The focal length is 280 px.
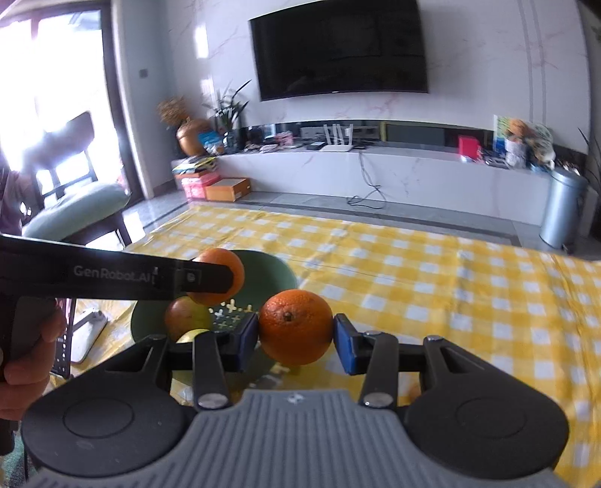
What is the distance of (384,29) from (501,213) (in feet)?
4.31

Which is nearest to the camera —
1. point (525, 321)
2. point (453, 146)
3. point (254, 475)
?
point (254, 475)

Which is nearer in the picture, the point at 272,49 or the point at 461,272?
the point at 461,272

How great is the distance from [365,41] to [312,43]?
363 millimetres

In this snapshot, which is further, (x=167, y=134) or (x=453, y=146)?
(x=167, y=134)

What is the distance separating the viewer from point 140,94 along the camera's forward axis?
2.10 meters

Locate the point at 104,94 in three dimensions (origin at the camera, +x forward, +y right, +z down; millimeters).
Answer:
(1929, -1849, -1533)

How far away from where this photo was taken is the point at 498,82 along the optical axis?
114.3 cm

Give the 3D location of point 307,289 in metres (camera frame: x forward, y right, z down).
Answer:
(0.419, 0.018, 0.054)

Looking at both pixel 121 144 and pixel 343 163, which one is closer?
pixel 343 163

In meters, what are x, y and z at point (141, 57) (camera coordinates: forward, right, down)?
(1.952, -1.513, -1.910)

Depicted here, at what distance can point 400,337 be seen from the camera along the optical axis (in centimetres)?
31.5

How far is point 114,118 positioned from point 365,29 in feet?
7.65

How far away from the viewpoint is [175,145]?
2.40 m

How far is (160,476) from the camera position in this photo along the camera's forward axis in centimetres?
3.2

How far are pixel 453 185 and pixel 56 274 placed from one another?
173.4 centimetres

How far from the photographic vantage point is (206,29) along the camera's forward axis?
1.81 metres

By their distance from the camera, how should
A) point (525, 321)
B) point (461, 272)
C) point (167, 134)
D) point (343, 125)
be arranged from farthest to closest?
point (167, 134) > point (343, 125) > point (461, 272) > point (525, 321)

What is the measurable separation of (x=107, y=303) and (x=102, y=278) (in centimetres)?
44.9

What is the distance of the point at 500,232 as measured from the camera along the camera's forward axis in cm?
124.8

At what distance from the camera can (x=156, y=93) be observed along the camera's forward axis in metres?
2.23

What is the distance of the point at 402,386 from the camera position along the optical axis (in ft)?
0.83

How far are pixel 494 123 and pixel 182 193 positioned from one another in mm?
2612
